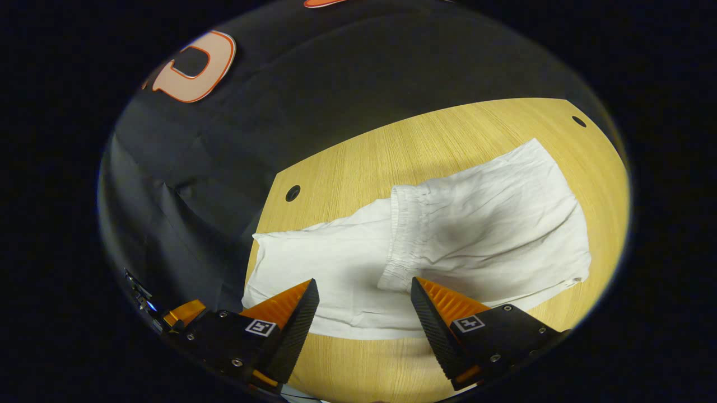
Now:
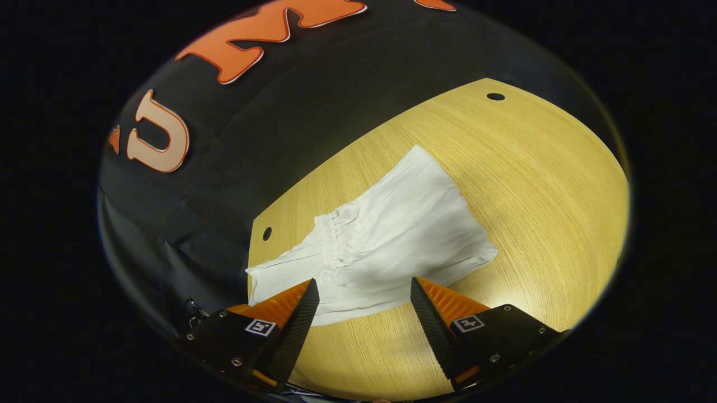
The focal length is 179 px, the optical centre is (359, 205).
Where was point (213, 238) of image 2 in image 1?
[222, 187]
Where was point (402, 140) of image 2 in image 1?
[498, 127]
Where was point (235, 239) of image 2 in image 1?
[248, 194]
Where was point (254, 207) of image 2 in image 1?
[282, 158]
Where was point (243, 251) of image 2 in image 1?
[255, 209]
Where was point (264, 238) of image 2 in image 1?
[287, 198]
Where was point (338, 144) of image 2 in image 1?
[418, 106]
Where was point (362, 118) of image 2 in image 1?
[456, 88]
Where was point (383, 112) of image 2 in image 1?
[478, 90]
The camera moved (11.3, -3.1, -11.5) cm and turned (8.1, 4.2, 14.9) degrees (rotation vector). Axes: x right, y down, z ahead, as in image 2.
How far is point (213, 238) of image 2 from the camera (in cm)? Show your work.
In image 1: (222, 187)
Lens distortion: too large to triangulate
Estimated depth ≈ 60.0 cm
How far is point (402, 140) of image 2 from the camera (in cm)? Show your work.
In image 1: (498, 127)
Lens distortion: too large to triangulate
Estimated depth ≈ 41.1 cm
